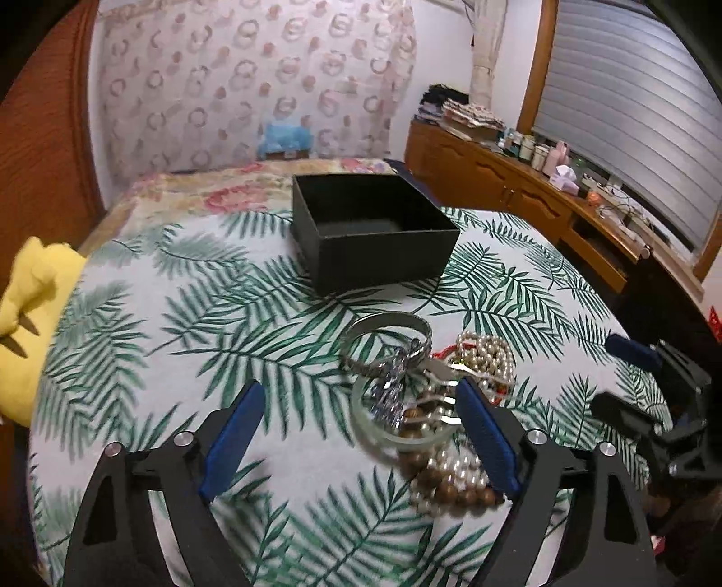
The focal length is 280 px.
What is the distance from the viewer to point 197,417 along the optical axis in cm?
14.3

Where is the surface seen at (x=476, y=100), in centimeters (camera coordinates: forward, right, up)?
(150.2, 85.9, 153.8)

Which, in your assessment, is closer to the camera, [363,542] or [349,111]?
[363,542]

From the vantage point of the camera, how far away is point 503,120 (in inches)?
58.51

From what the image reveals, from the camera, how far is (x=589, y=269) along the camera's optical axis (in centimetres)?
96.0

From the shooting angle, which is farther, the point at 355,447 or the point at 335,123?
the point at 335,123

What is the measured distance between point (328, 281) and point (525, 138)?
1899mm

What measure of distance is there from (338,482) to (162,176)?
4.857 feet

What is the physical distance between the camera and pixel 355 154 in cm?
192.6

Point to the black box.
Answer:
(370, 230)

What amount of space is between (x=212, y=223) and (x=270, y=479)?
0.282 metres

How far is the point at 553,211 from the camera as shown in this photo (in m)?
1.028

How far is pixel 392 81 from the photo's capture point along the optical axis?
155.5 cm

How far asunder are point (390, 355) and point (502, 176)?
1517mm

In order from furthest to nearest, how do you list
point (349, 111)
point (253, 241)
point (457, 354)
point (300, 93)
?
1. point (349, 111)
2. point (300, 93)
3. point (253, 241)
4. point (457, 354)

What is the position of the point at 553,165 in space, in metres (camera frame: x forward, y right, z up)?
(1.124, 1.070, 0.788)

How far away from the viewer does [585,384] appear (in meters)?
0.201

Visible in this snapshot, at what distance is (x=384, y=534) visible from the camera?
0.378 feet
